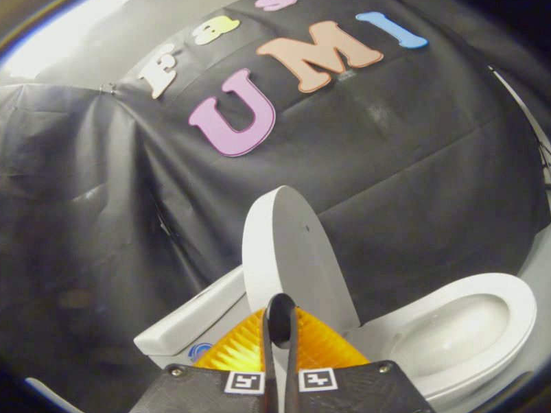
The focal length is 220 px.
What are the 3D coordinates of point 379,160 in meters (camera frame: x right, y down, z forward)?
(0.309, -0.164, 0.617)

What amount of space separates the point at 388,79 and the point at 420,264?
2.327ft

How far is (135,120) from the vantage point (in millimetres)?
821

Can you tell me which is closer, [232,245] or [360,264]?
[360,264]

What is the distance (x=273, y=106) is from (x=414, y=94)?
479 millimetres

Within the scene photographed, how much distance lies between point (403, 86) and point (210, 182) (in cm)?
79.1

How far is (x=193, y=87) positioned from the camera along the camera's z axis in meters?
0.763

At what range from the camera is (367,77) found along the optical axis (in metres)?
0.583

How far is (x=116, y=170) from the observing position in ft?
2.102

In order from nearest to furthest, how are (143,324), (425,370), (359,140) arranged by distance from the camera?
(425,370) → (143,324) → (359,140)

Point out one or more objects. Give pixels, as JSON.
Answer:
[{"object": "round white plastic toilet lid", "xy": [285, 251]}, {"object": "white toilet bowl", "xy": [469, 332]}]

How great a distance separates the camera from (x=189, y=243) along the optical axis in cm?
69.0

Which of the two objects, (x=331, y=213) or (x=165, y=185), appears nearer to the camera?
(x=331, y=213)

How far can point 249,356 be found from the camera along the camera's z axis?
0.265 ft

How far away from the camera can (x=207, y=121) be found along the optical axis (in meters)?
0.782

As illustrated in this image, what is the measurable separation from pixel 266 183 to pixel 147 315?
1.938ft

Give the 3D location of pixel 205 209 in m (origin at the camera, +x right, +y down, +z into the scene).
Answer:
(-0.255, 0.010, 0.794)

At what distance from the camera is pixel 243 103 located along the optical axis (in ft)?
2.364
